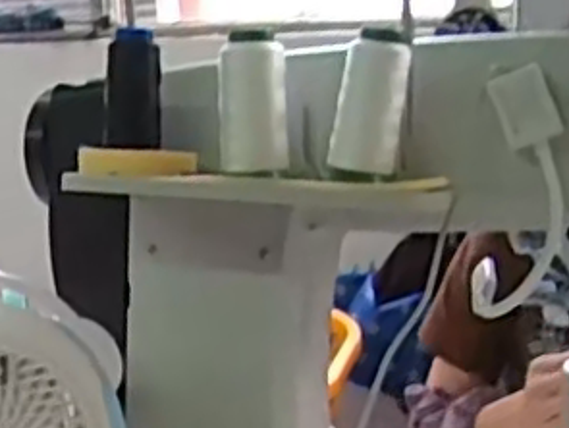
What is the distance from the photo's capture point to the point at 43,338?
0.83 meters

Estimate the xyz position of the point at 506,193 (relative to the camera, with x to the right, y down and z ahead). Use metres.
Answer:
(0.168, -0.015, 0.859)

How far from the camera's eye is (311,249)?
909 millimetres

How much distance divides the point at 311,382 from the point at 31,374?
0.790 feet

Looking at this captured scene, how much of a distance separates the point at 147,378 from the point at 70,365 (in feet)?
0.37

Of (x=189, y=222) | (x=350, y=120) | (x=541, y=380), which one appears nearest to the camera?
(x=350, y=120)

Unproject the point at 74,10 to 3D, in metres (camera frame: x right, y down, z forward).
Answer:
(-0.530, -0.513, 2.748)

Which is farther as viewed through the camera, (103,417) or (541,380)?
(541,380)

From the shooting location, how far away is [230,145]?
83.5 centimetres

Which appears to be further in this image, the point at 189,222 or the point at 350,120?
the point at 189,222

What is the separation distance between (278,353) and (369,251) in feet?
4.15

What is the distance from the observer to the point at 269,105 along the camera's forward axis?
83.7 centimetres

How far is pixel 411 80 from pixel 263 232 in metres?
0.17

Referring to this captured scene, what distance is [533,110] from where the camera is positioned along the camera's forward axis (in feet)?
2.68

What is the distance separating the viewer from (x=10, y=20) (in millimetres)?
2661

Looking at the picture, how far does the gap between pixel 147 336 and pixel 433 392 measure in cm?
47.6

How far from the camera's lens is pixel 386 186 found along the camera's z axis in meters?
0.80

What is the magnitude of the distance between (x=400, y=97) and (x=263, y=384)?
10.41 inches

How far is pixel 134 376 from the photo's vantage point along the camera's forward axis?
0.94 m

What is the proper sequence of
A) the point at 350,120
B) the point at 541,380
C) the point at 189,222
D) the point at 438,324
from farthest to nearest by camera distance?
1. the point at 438,324
2. the point at 541,380
3. the point at 189,222
4. the point at 350,120

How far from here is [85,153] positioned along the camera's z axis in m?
0.85

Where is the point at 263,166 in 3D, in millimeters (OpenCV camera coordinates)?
(-17, -36, 842)

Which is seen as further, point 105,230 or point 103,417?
point 105,230
